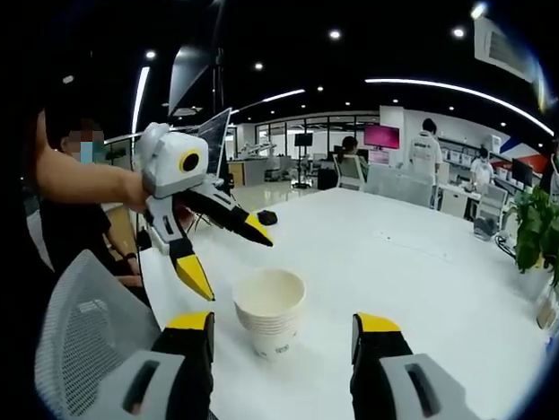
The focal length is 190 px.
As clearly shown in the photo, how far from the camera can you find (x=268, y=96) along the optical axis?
4.44 metres

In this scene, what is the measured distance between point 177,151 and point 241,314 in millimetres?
179

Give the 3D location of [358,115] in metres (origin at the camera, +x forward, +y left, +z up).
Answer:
(4.858, -2.357, 2.906)

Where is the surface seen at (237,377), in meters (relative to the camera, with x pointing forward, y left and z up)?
(0.161, 0.054, -0.205)

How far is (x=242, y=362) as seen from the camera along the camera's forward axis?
0.606ft

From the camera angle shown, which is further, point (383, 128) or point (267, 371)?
point (383, 128)

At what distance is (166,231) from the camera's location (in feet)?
0.56

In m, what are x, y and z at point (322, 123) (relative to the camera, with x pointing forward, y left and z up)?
(5.250, -1.296, 2.662)

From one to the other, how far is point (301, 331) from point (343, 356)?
76 millimetres

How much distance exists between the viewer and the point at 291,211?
2.558 ft

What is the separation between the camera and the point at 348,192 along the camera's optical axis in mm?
1127

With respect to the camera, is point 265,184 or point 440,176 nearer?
point 440,176

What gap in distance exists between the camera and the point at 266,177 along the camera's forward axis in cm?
544.2

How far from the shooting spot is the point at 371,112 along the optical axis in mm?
4628

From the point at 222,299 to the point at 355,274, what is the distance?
27.8 cm

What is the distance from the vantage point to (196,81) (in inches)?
16.45

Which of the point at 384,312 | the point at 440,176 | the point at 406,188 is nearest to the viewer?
the point at 384,312

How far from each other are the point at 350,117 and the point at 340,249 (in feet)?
18.89

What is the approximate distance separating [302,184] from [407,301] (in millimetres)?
4813

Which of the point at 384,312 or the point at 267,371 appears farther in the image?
the point at 384,312

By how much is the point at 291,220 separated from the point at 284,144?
5.29 metres

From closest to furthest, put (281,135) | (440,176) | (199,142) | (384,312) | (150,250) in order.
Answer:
(199,142) → (384,312) → (150,250) → (440,176) → (281,135)

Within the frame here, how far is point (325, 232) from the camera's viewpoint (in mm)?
573
